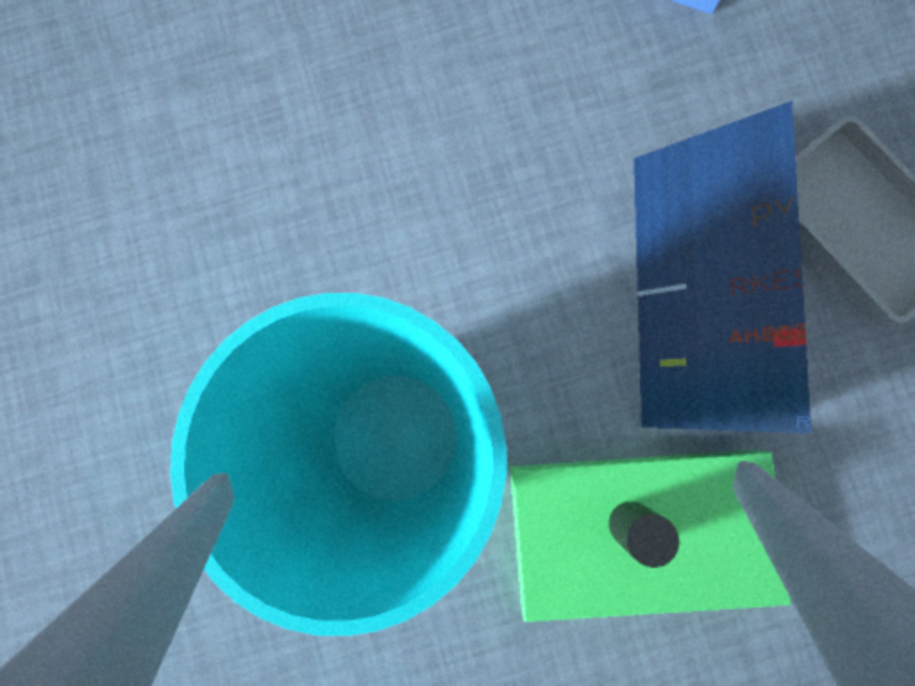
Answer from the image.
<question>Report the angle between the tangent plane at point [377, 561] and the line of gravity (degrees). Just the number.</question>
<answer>7</answer>
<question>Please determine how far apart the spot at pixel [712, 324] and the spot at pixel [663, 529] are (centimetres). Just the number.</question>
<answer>6.9</answer>
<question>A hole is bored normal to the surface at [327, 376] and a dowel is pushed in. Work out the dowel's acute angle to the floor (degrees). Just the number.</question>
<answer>7</answer>
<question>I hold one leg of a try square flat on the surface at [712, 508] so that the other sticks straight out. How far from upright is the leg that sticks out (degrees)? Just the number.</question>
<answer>0</answer>
